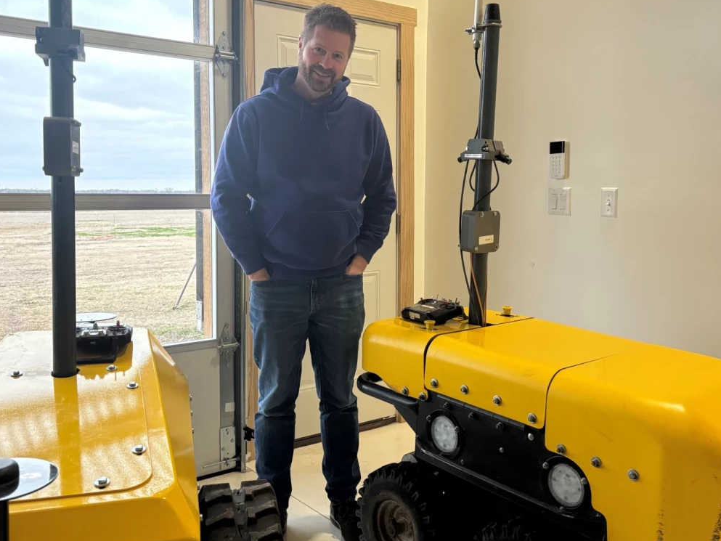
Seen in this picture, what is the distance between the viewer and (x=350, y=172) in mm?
2101

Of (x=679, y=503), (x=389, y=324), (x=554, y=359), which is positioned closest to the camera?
(x=679, y=503)

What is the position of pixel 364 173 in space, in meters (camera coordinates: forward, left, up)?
(2.16, -0.01, 0.32)

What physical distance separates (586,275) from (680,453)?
1452 millimetres

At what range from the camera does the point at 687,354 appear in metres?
1.50

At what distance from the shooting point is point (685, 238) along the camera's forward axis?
221 cm

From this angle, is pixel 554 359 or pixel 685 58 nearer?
pixel 554 359

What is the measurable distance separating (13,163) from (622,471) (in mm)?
2126

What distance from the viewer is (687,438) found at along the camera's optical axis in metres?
1.14

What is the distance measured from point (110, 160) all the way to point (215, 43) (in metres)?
0.62

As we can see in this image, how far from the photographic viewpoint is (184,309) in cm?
272

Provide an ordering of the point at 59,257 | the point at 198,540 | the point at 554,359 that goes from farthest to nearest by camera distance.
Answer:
1. the point at 554,359
2. the point at 59,257
3. the point at 198,540

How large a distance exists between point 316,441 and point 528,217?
1.41 metres

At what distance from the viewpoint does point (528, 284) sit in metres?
2.77

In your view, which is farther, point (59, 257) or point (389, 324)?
point (389, 324)

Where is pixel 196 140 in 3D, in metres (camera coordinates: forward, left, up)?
(2.67, 0.67, 0.53)

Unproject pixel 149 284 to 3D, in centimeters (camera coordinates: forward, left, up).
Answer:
(265, 85, -6)

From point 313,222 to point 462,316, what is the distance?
1.78 feet

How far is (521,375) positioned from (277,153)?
1.04 metres

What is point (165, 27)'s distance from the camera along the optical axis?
254cm

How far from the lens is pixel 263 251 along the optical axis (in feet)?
6.74

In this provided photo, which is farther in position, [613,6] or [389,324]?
[613,6]

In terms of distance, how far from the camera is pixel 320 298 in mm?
2096
